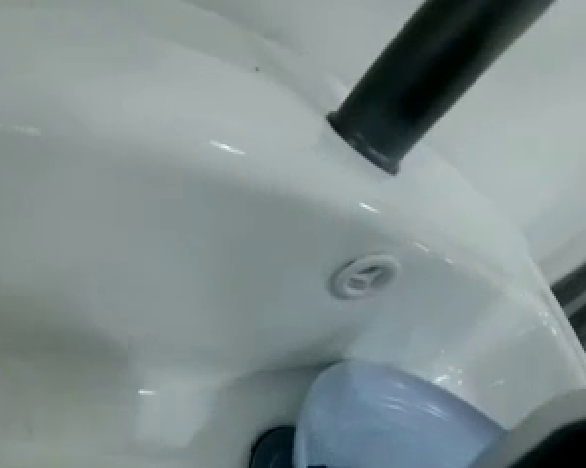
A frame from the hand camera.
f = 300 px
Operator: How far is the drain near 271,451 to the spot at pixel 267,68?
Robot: 20.5 centimeters.
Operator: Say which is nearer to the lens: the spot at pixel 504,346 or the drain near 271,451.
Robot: The drain near 271,451.
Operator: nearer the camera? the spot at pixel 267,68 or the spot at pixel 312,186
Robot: The spot at pixel 312,186.
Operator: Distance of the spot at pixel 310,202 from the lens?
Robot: 10.8 centimeters.
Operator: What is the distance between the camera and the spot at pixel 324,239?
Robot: 11.7 centimeters.
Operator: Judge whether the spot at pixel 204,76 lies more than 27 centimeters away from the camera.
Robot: No.
